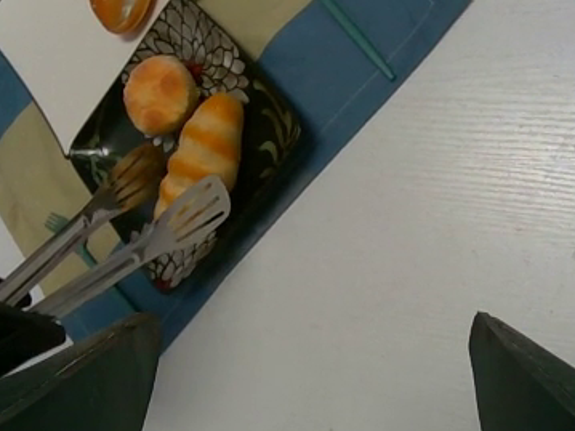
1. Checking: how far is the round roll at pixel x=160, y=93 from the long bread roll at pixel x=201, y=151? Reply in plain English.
Measured in 3D, the distance from the round roll at pixel x=160, y=93 to the long bread roll at pixel x=201, y=151 is 0.067 meters.
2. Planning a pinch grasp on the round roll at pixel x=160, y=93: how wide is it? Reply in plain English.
Edge to edge, the round roll at pixel x=160, y=93 spans 0.064 meters.
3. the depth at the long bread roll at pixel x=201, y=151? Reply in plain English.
The depth of the long bread roll at pixel x=201, y=151 is 0.486 meters.
